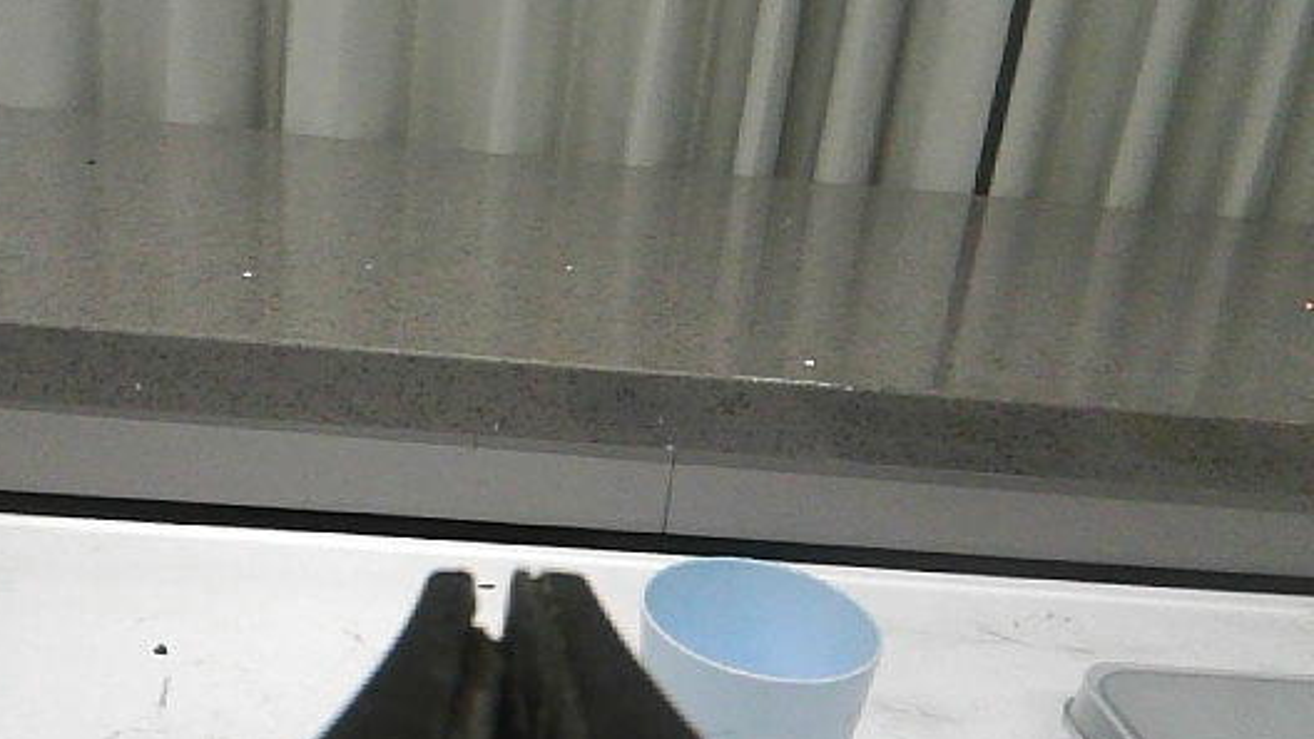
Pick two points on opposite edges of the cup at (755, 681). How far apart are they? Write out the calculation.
True span ~ 7.0 cm
Opposite edges: (640, 638), (858, 721)
Apparent span = sqrt((858 - 640)**2 + (721 - 638)**2) = 233 px
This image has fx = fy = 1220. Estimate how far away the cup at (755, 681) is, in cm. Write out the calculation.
Distance = focal length * true span / apparent span = 1220 * 7.0 / 233 = 36.7 cm
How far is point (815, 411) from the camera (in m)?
0.582
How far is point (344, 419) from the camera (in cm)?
57.9
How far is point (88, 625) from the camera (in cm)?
49.9
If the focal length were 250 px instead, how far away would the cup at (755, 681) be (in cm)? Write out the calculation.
Distance = focal length * true span / apparent span = 250 * 7.0 / 233 = 7.5 cm
